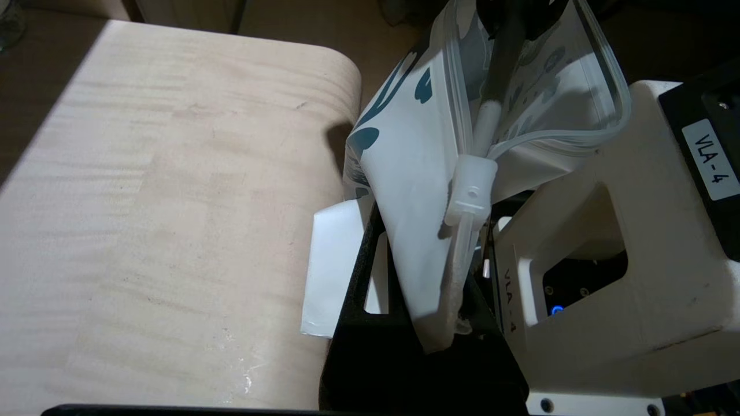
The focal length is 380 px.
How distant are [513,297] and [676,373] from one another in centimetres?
14.4

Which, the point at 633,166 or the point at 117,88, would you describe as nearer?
the point at 633,166

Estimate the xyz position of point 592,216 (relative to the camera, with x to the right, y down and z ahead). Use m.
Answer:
(0.160, 0.001, 0.265)

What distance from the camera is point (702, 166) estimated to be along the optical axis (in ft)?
0.537

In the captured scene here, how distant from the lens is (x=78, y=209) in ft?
0.744

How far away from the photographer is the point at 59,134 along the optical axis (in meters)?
0.250

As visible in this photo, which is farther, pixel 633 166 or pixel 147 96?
pixel 147 96

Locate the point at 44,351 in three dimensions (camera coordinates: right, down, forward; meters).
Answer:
(-0.164, 0.069, 0.189)

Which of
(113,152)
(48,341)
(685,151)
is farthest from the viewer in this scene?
(113,152)

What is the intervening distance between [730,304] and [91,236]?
0.316 metres

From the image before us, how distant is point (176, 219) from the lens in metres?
0.230

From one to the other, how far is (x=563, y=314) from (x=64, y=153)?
36.0cm

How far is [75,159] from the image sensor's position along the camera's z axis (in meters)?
0.243

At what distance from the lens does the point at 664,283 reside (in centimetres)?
17.7

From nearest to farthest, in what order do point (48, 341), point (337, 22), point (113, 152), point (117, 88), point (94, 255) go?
1. point (48, 341)
2. point (94, 255)
3. point (113, 152)
4. point (117, 88)
5. point (337, 22)

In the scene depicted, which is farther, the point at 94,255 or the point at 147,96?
the point at 147,96

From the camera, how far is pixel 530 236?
0.335 m

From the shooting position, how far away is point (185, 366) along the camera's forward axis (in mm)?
193

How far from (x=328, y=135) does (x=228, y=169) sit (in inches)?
2.95

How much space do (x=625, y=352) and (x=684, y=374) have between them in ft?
0.199

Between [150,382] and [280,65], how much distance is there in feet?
0.780

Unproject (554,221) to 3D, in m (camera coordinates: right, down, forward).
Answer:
(0.147, 0.006, 0.294)

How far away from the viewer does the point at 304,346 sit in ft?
0.679
